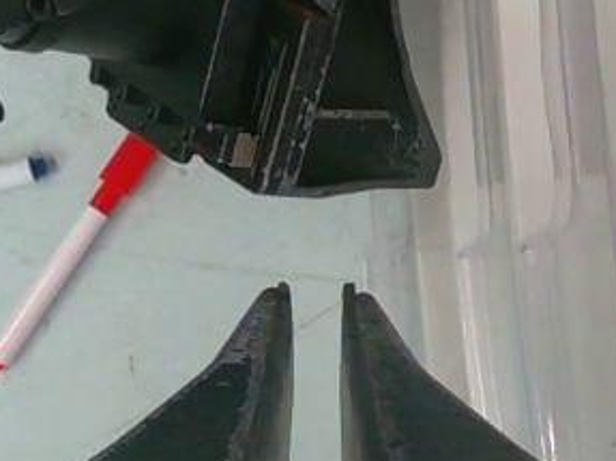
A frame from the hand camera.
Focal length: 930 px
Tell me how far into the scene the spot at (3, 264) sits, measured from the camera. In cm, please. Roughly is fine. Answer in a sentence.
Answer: The distance from the camera to the spot at (3, 264) is 35 centimetres.
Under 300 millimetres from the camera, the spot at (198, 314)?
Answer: no
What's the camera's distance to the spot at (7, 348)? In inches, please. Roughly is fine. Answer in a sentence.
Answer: Seen from the camera, the spot at (7, 348) lies at a depth of 14 inches.
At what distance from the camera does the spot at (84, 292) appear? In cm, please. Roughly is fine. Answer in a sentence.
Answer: The range from the camera to the spot at (84, 292) is 35 centimetres.
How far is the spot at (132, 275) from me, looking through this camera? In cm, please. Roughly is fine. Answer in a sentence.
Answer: Looking through the camera, the spot at (132, 275) is about 36 centimetres away.
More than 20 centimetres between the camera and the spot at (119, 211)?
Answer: yes
